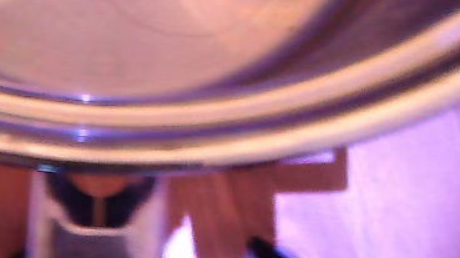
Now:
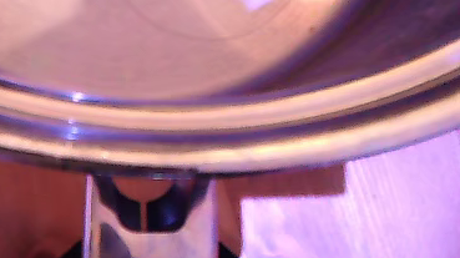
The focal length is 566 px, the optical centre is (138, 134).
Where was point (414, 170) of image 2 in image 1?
[414, 153]
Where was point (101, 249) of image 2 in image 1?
moved
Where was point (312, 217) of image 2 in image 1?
[312, 201]
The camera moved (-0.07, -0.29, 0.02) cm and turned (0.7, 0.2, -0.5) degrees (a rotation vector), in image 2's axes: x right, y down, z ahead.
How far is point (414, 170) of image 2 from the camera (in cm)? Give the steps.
In image 1: (414, 153)
Lens distortion: small
Corrected for the turn = (414, 153) rotated by (-0.7, -0.2, 0.5) degrees = (411, 162)
Parallax in y = 162 - 170 = -8 px, too small to triangulate
Depth by eye ~ 21.9 cm
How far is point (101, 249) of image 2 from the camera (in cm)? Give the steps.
In image 1: it moved, so can't triangulate
Depth by eye ~ 9.3 cm
